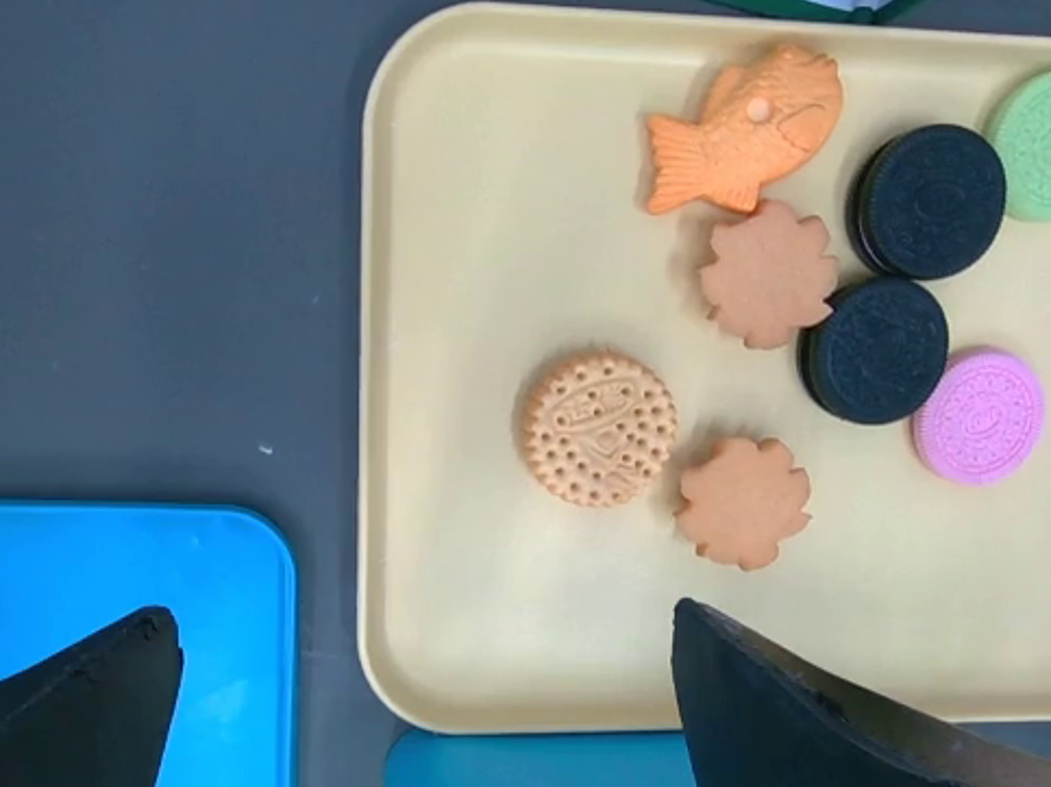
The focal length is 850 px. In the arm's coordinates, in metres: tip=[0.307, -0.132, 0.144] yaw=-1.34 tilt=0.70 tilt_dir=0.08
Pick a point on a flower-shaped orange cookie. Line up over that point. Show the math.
Flower-shaped orange cookie: pixel (745, 496)
Going straight down, the gripper lands at: (377, 503)
Gap right in the image ≈ 0.116 m
Gap up in the image ≈ 0.001 m
Image right, in the arm's axes = (cos(yaw), sin(yaw)) = (cos(-1.34), sin(-1.34)) = (0.229, -0.973)
Image up, in the arm's axes = (-sin(yaw), cos(yaw)) = (0.973, 0.229)
Move = gap right × image right + gap up × image up = 0.116 × (0.229, -0.973) + 0.001 × (0.973, 0.229) = (0.028, -0.113) m
Target = tip + move = (0.307, -0.132) + (0.028, -0.113) = (0.335, -0.245) m
Length of the move = √(0.028² + (-0.113)²) = 0.116 m
Already lined up (within 0.02 m)? 0.116 ≥ 0.02, so no
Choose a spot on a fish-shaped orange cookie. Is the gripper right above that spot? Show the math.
Fish-shaped orange cookie: pixel (769, 116)
Going straight down, the gripper lands at: (377, 503)
Gap right in the image ≈ 0.115 m
Gap up in the image ≈ 0.115 m
Image right, in the arm's axes = (cos(yaw), sin(yaw)) = (cos(-1.34), sin(-1.34)) = (0.229, -0.973)
Image up, in the arm's axes = (-sin(yaw), cos(yaw)) = (0.973, 0.229)
Move = gap right × image right + gap up × image up = 0.115 × (0.229, -0.973) + 0.115 × (0.973, 0.229) = (0.138, -0.086) m
Target = tip + move = (0.307, -0.132) + (0.138, -0.086) = (0.445, -0.218) m
Length of the move = √(0.138² + (-0.086)²) = 0.163 m
Lined up (within 0.02 m)? 0.163 ≥ 0.02, so no
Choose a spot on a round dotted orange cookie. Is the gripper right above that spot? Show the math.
Round dotted orange cookie: pixel (601, 414)
Going straight down, the gripper lands at: (377, 503)
Gap right in the image ≈ 0.069 m
Gap up in the image ≈ 0.028 m
Image right, in the arm's axes = (cos(yaw), sin(yaw)) = (cos(-1.34), sin(-1.34)) = (0.229, -0.973)
Image up, in the arm's axes = (-sin(yaw), cos(yaw)) = (0.973, 0.229)
Move = gap right × image right + gap up × image up = 0.069 × (0.229, -0.973) + 0.028 × (0.973, 0.229) = (0.043, -0.061) m
Target = tip + move = (0.307, -0.132) + (0.043, -0.061) = (0.350, -0.193) m
Length of the move = √(0.043² + (-0.061)²) = 0.075 m
Lined up (within 0.02 m)? 0.075 ≥ 0.02, so no
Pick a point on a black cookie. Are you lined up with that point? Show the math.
Black cookie: pixel (871, 361)
Going straight down, the gripper lands at: (377, 503)
Gap right in the image ≈ 0.155 m
Gap up in the image ≈ 0.044 m
Image right, in the arm's axes = (cos(yaw), sin(yaw)) = (cos(-1.34), sin(-1.34)) = (0.229, -0.973)
Image up, in the arm's axes = (-sin(yaw), cos(yaw)) = (0.973, 0.229)
Move = gap right × image right + gap up × image up = 0.155 × (0.229, -0.973) + 0.044 × (0.973, 0.229) = (0.078, -0.141) m
Target = tip + move = (0.307, -0.132) + (0.078, -0.141) = (0.385, -0.273) m
Length of the move = √(0.078² + (-0.141)²) = 0.161 m
Lined up (within 0.02 m)? 0.161 ≥ 0.02, so no
